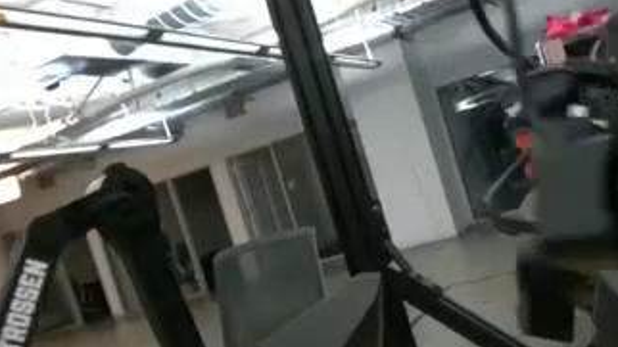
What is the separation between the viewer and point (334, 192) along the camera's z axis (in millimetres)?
621

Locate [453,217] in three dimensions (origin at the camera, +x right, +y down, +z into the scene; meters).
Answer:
(1.303, 0.398, 5.435)

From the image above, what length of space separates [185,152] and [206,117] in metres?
0.356

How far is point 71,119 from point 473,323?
5.656 metres

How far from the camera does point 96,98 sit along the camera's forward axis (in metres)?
5.738

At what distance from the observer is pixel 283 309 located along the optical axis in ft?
7.242

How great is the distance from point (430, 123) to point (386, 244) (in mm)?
5025

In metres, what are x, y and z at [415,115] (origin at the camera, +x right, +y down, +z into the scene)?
(0.968, -0.518, 5.539)

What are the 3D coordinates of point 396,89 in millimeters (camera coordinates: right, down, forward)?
(799, -761, 5579)

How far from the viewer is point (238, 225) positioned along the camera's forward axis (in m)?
5.639

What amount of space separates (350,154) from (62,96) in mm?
5574

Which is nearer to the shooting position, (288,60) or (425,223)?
(288,60)

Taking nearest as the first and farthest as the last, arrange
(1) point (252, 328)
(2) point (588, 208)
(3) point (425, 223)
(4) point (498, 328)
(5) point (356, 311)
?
(5) point (356, 311) → (2) point (588, 208) → (4) point (498, 328) → (1) point (252, 328) → (3) point (425, 223)

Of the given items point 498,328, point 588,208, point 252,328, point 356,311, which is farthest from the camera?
point 252,328

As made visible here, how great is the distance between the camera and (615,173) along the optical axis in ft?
0.729

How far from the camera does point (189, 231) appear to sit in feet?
18.754

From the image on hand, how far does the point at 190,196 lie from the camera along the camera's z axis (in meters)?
5.716

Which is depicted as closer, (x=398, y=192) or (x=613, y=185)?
(x=613, y=185)

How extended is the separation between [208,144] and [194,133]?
0.507ft

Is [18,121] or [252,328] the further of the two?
[18,121]

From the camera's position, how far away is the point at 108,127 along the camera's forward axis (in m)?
5.782

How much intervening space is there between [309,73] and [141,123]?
533.5cm

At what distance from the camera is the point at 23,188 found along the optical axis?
6018 mm
